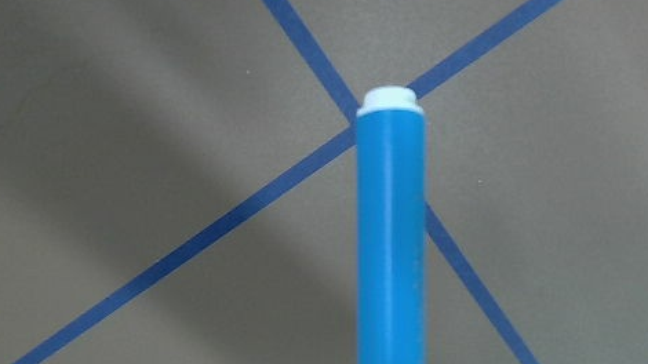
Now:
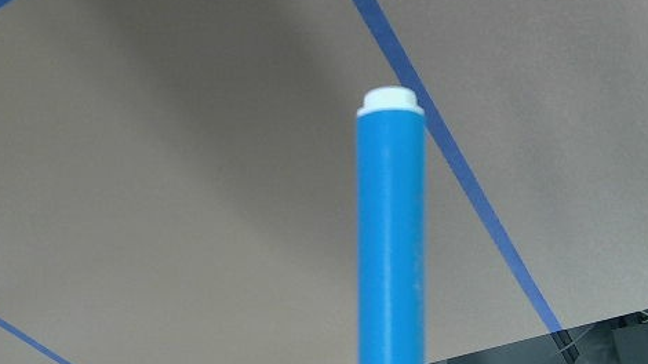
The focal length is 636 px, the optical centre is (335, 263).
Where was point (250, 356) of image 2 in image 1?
out of view
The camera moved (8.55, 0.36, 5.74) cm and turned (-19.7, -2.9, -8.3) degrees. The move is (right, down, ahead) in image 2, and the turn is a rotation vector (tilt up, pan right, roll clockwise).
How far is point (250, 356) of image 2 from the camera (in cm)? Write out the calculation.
Match in image 1: out of view, so can't triangulate
Depth by eye ≈ 56.2 cm
